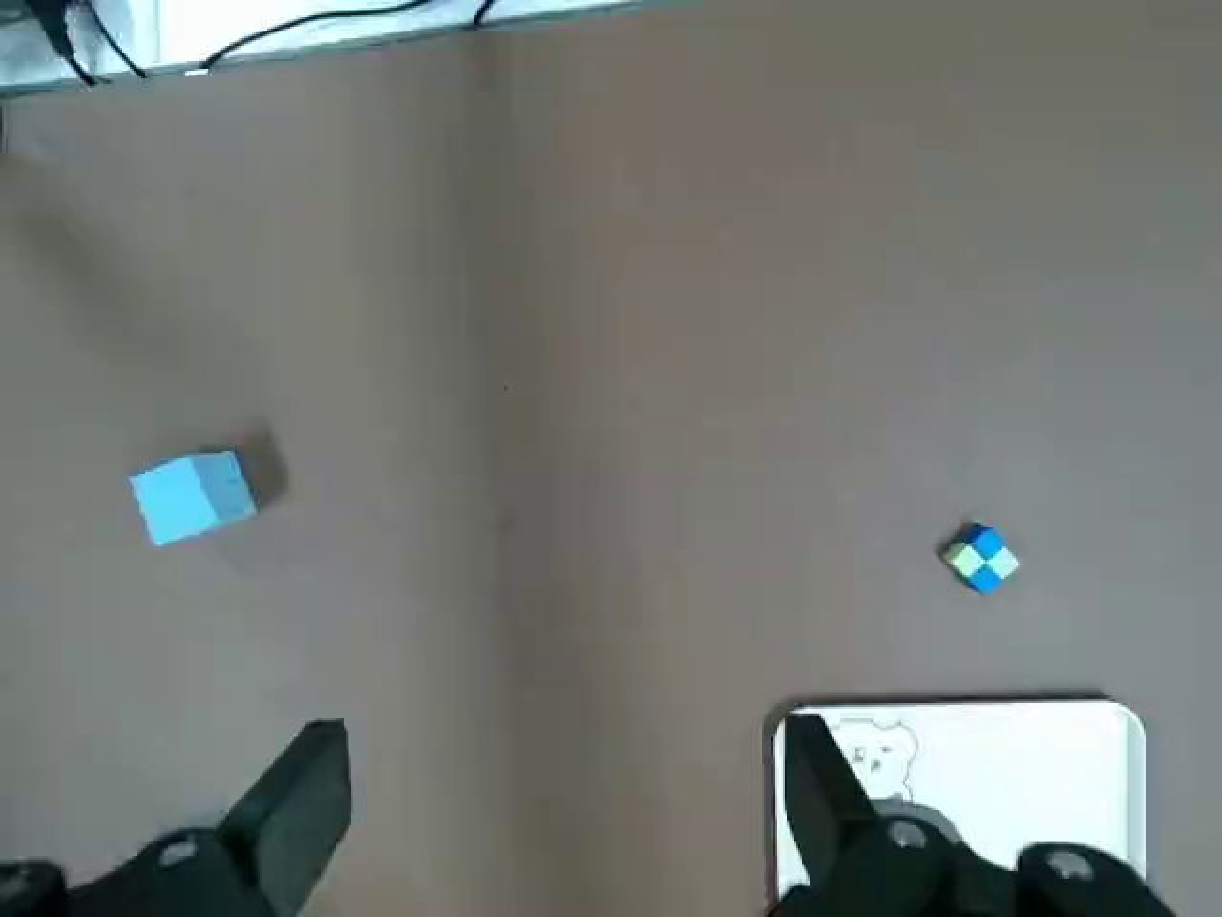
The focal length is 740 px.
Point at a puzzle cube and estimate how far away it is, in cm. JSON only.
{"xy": [978, 554], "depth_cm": 60.0}
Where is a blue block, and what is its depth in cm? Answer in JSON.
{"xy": [193, 495], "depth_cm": 59.9}
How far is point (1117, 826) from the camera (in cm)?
62.5
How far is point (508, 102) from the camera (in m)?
0.622
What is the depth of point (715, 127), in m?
0.611
